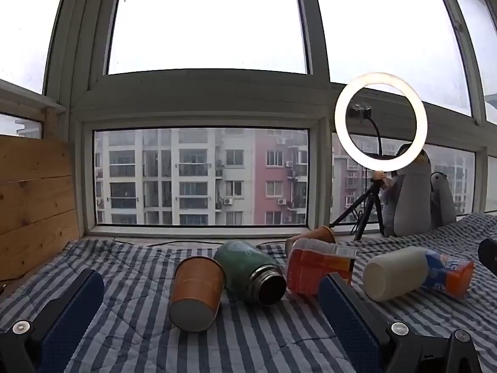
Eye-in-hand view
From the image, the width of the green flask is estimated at 0.075 m.
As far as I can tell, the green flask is 0.336 m from the camera.
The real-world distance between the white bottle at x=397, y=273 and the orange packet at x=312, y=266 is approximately 0.135 m.
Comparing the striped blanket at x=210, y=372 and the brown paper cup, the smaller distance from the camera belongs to the striped blanket.
